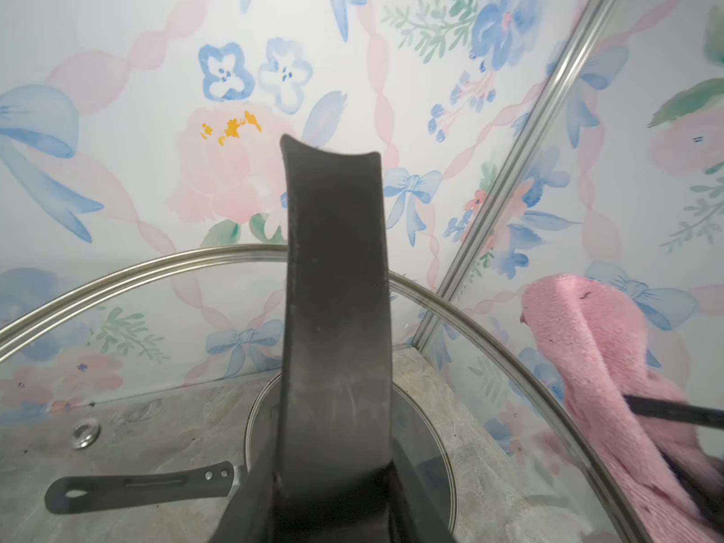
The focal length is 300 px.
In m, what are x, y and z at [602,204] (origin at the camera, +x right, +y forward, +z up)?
(0.434, 0.604, 0.113)

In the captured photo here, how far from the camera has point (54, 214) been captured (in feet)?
1.003

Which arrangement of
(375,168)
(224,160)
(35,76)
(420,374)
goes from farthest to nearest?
1. (420,374)
2. (224,160)
3. (35,76)
4. (375,168)

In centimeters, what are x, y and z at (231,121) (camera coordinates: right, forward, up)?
(-16.4, 36.5, 17.4)

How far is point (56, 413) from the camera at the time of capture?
1.291ft

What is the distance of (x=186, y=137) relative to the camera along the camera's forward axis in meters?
0.346

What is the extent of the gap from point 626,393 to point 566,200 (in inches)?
20.91

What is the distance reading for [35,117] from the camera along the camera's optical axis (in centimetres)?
26.5

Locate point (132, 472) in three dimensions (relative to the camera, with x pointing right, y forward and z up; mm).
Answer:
(-310, 374, -254)

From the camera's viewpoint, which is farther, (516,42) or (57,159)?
(516,42)

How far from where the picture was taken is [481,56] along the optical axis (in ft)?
1.737

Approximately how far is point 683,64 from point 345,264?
0.723 metres

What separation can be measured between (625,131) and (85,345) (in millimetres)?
923

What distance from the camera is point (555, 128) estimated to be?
65.9cm

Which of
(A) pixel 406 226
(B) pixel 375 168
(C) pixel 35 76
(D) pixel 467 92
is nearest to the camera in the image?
(B) pixel 375 168

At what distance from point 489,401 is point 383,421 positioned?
784 mm

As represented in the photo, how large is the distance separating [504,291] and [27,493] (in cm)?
85.9

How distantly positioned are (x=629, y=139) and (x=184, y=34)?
698 millimetres

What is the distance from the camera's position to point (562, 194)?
2.134ft

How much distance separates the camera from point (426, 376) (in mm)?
767

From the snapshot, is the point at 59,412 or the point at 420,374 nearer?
the point at 59,412

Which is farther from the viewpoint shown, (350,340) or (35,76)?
(35,76)

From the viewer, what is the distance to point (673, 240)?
535 mm
